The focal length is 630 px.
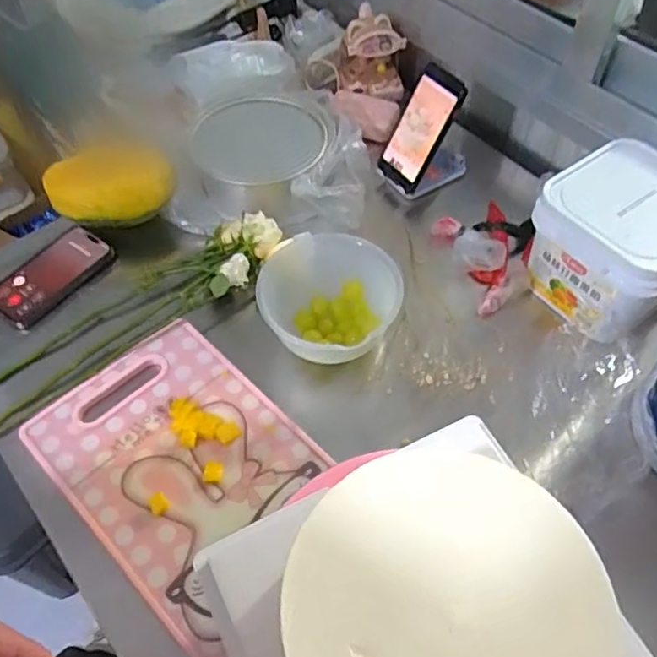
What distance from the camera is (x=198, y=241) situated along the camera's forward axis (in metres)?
0.84

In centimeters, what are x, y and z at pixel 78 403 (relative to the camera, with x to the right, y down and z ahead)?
(-27.8, 8.4, 69.6)

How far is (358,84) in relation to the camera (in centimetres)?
99.9

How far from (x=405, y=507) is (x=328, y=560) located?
5.8 centimetres

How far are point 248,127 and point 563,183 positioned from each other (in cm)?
45.4

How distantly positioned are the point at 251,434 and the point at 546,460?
32.4cm

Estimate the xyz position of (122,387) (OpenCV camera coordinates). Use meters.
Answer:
(-0.234, 0.067, 0.710)

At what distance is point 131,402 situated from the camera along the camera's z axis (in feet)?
2.28

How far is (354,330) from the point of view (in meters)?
0.72

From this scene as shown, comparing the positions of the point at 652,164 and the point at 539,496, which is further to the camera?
the point at 652,164

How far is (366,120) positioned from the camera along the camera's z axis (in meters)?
0.94

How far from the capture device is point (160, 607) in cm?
56.9

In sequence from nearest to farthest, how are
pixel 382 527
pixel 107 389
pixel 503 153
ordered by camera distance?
pixel 382 527 < pixel 107 389 < pixel 503 153

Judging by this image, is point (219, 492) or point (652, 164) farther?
point (652, 164)

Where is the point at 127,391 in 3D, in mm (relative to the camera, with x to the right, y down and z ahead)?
(-227, 72, 708)

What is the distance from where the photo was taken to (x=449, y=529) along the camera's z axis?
0.39 metres

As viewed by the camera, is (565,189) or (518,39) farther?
(518,39)

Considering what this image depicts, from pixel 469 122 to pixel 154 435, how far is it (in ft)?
2.29

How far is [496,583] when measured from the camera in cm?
37.6

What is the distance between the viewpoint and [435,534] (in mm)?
385

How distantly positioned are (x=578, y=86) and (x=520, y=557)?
2.184 feet

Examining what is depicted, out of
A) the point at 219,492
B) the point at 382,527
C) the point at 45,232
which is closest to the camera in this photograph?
the point at 382,527

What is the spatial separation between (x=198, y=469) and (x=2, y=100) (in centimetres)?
144.3
